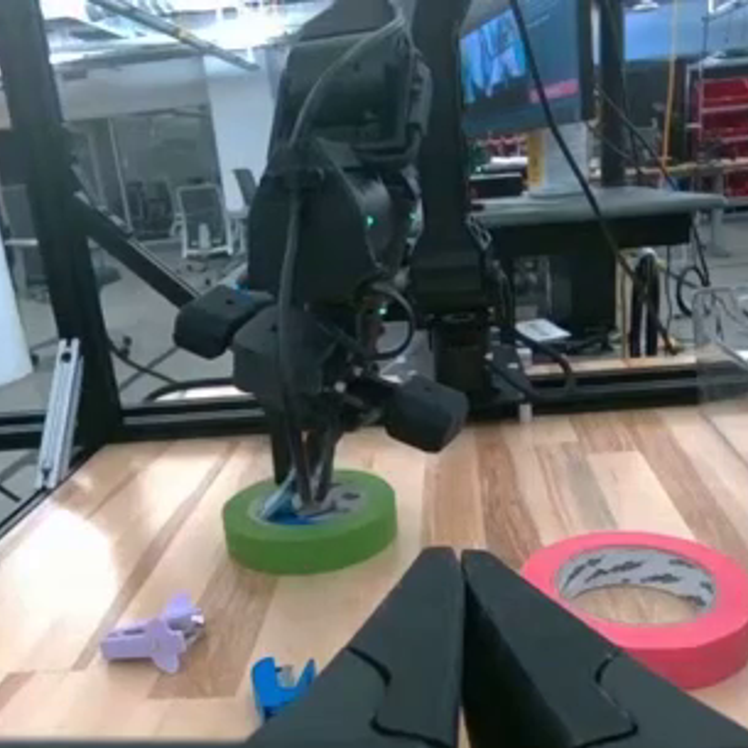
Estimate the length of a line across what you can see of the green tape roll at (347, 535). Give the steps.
Real span ≈ 11.1 cm
Opposite edges: (227, 536), (395, 513)
Span in the image = √((395 − 227)² + (536 − 513)²) = 170 px
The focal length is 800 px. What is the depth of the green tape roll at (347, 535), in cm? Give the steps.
Distance = focal length × real span / span in the image = 800 × 11.1 / 170 = 52.2 cm
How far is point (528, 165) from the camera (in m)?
1.402
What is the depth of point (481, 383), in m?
0.746
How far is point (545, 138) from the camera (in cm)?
109.0
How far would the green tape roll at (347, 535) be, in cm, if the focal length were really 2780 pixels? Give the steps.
Distance = focal length × real span / span in the image = 2780 × 11.1 / 170 = 181.5 cm
